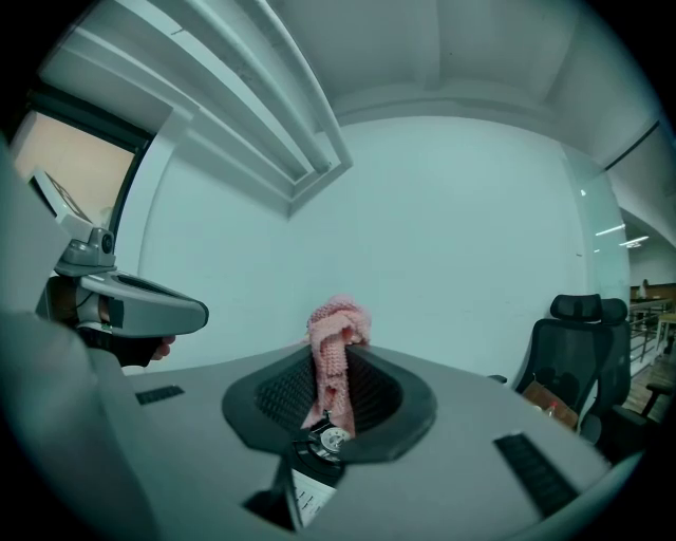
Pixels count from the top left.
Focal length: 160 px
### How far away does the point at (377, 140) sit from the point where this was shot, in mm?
Its depth is about 1090 millimetres.

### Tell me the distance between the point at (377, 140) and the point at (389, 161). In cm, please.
Straight line: 26 centimetres.

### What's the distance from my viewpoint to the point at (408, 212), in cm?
95 centimetres, roughly.

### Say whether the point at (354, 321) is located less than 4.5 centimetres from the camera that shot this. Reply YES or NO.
NO.

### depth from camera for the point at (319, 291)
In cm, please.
Close to 111 centimetres.

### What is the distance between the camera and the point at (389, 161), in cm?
Depth: 103 centimetres.

